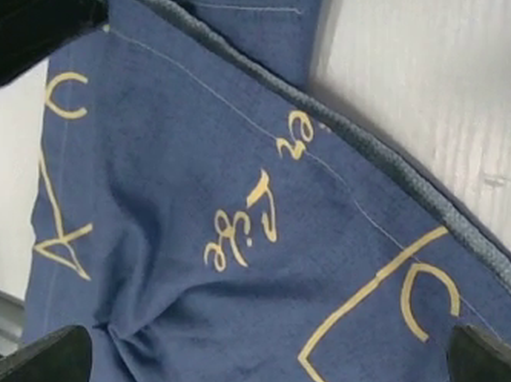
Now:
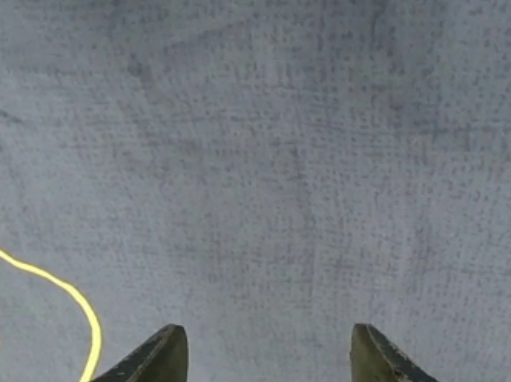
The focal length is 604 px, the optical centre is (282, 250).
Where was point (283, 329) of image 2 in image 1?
hidden
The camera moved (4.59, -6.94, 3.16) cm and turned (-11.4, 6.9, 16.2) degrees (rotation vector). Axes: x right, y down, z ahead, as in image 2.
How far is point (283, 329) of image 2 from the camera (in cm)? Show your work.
In image 1: hidden, so can't triangulate
Depth ≈ 26.5 cm
